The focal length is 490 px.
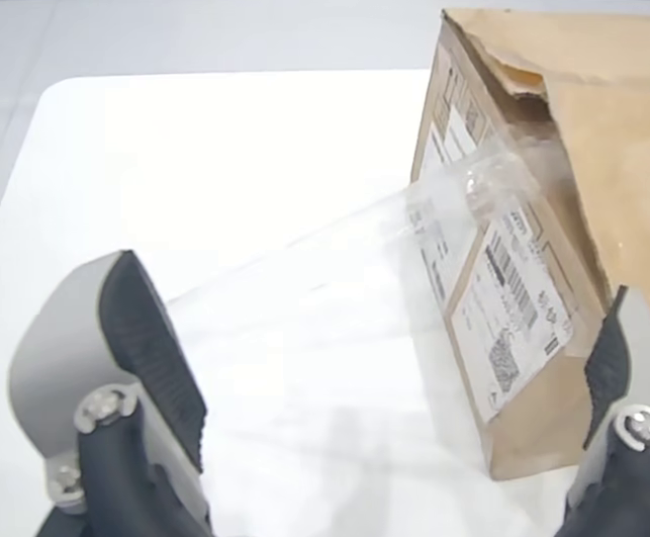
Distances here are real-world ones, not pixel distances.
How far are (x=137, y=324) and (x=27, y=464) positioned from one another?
0.813ft

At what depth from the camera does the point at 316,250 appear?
388mm

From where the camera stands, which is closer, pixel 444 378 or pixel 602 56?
pixel 602 56

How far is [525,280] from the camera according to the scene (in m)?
0.213

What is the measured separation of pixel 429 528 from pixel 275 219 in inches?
10.04

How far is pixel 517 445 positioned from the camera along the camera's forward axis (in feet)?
0.782

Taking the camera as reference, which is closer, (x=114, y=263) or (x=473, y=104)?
(x=114, y=263)

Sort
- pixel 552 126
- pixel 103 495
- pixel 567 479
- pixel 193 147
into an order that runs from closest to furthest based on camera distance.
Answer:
1. pixel 103 495
2. pixel 552 126
3. pixel 567 479
4. pixel 193 147

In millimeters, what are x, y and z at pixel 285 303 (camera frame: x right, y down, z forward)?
(-28, 26, 359)

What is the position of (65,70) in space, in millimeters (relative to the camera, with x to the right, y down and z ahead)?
(-826, -630, 1579)

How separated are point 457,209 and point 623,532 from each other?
9.47 inches

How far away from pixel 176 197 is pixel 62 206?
0.092 m

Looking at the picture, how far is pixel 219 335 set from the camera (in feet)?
1.131

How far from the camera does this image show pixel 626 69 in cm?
24.0

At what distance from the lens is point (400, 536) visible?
0.266 m

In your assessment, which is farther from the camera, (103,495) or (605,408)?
(605,408)

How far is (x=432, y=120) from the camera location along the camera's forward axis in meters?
0.325

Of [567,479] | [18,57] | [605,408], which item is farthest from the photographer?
[18,57]

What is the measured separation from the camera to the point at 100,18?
1.776 meters

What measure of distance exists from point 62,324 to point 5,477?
256 mm

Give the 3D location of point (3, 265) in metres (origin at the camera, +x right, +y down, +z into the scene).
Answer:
(-0.240, -0.002, 0.375)

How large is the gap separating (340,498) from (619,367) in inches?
8.71

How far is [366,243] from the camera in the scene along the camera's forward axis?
0.392m
